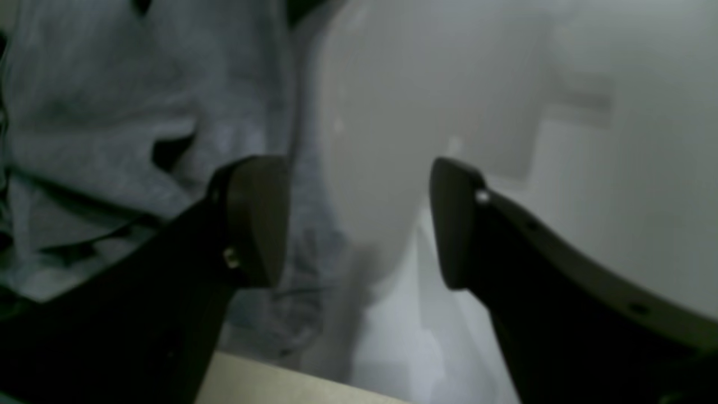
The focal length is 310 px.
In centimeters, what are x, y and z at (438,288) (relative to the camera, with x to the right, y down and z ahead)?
(4.3, 4.8, 17.1)

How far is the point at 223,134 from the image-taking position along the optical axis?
17.3 cm

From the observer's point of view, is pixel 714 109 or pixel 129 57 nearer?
pixel 714 109

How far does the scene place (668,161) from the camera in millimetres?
142

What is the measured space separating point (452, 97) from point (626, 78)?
79 mm

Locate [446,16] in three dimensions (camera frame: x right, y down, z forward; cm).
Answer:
(4.4, -9.4, 15.4)

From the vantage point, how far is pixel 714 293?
143 mm

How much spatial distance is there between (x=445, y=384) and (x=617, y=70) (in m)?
0.184

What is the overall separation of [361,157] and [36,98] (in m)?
0.199

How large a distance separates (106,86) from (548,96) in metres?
0.239

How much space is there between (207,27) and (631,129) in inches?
8.52

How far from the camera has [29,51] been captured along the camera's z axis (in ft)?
0.602

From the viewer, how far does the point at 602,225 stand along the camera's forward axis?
151mm

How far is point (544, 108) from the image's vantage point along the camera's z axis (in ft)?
0.494

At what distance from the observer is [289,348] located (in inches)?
7.62

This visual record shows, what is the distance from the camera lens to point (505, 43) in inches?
5.93

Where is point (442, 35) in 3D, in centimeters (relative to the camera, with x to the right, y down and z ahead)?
(4.2, -8.5, 15.6)

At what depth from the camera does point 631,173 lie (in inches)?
5.74

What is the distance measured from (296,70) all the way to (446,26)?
0.082 meters
